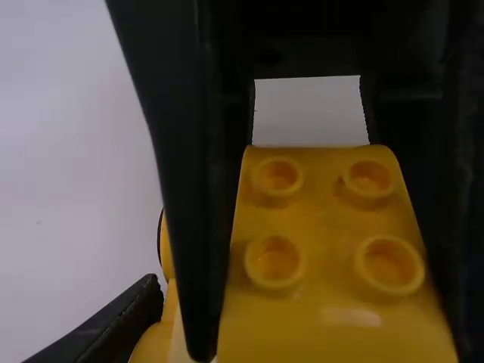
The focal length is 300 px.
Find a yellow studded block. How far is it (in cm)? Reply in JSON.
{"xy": [324, 302], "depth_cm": 4.7}
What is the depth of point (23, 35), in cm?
26.7
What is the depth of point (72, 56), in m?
0.234
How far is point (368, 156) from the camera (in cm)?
5.9
